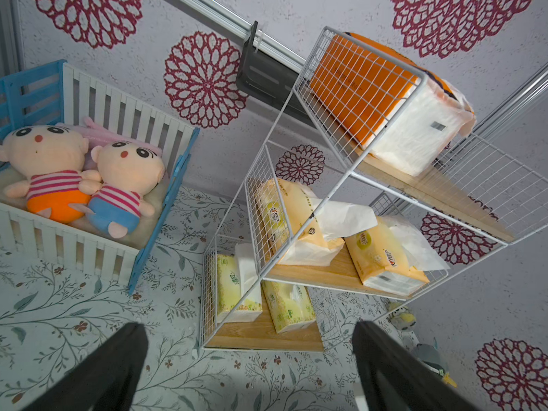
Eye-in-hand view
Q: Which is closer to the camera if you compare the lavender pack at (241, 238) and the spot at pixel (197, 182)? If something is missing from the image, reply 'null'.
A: null
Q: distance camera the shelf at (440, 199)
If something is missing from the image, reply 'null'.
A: about 263 millimeters
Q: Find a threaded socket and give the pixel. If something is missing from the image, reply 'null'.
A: null
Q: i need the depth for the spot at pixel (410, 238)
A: about 406 millimeters
